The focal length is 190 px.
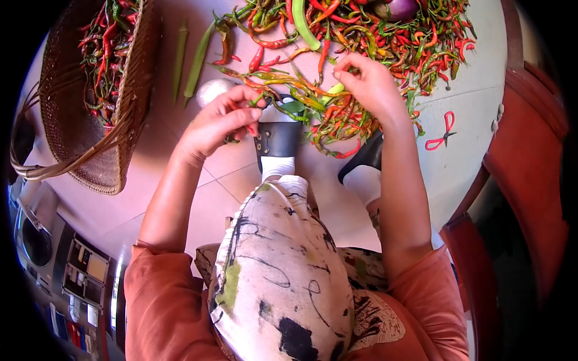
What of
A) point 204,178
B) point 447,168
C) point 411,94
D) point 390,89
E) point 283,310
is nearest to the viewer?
point 283,310

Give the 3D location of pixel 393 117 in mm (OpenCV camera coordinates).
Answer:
(131, -78, 202)

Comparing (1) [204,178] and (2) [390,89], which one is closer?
(2) [390,89]

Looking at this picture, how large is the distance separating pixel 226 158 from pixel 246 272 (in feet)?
1.283

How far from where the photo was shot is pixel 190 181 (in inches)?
9.76

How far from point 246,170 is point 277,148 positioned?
17.3 centimetres

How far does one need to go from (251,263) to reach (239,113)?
0.566 feet

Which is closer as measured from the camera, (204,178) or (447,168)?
(204,178)

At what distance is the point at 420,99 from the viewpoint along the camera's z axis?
1.226ft

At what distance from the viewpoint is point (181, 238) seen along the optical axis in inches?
10.20

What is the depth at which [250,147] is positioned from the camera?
0.451 metres

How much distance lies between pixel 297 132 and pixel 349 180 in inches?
8.67

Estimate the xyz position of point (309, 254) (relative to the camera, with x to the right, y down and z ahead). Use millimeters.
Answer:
(14, 60, 138)

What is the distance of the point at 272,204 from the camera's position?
20.1cm

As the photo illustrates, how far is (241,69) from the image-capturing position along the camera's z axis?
12.15 inches

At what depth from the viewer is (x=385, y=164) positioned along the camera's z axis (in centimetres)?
24.0

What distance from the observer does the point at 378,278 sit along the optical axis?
0.311 meters

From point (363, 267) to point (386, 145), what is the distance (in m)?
0.267

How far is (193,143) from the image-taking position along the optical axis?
0.718 feet

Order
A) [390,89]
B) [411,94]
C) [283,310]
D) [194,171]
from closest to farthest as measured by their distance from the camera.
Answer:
[283,310]
[390,89]
[194,171]
[411,94]

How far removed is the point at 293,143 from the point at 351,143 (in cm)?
17.6

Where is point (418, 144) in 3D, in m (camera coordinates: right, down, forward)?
(0.412, -0.112, 0.489)

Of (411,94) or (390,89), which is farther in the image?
(411,94)
